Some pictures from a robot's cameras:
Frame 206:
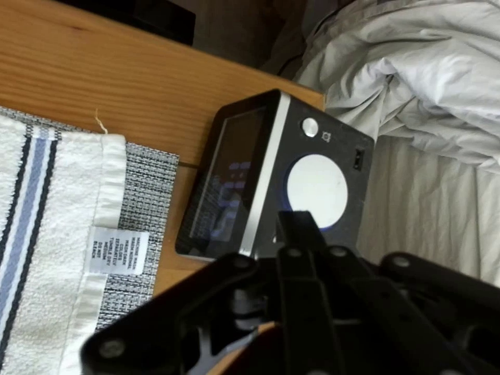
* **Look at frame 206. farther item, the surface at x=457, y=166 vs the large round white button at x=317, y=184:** the surface at x=457, y=166
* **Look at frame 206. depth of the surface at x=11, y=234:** 19.0 centimeters
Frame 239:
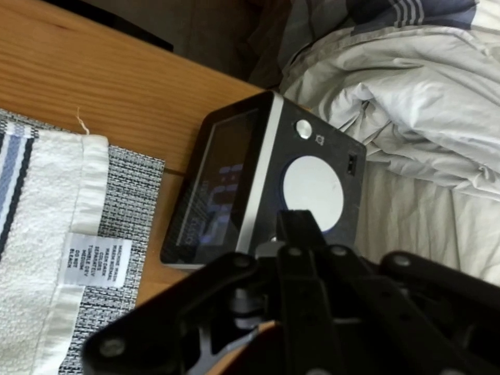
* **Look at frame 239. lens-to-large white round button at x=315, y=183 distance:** 19.7 centimeters
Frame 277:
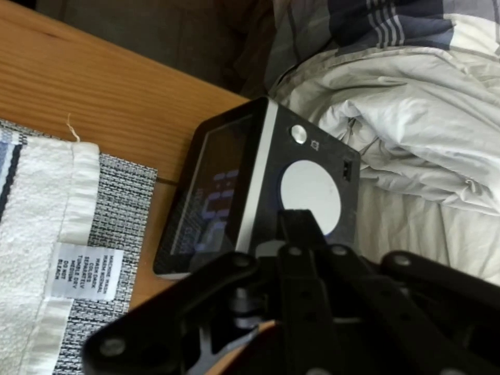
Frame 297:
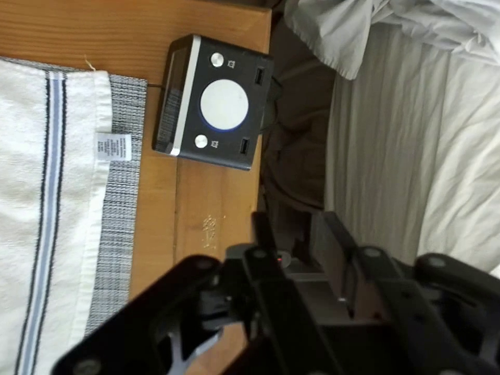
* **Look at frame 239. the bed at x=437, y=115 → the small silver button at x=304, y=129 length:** 30.2 centimeters
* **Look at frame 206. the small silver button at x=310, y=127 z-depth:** 20.9 centimeters
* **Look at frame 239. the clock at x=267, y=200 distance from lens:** 18.3 centimeters
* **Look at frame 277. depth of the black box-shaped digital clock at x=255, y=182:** 17.9 centimeters
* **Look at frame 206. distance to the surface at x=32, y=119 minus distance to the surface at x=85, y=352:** 12.4 centimeters
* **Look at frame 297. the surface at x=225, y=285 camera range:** 11.8 centimeters
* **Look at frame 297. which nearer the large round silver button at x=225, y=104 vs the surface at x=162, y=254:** the large round silver button at x=225, y=104
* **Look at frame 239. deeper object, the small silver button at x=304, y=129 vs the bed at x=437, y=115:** the bed
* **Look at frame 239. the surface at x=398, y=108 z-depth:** 44.9 centimeters
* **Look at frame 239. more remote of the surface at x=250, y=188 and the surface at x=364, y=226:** the surface at x=364, y=226
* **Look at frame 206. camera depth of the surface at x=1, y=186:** 19.0 centimeters
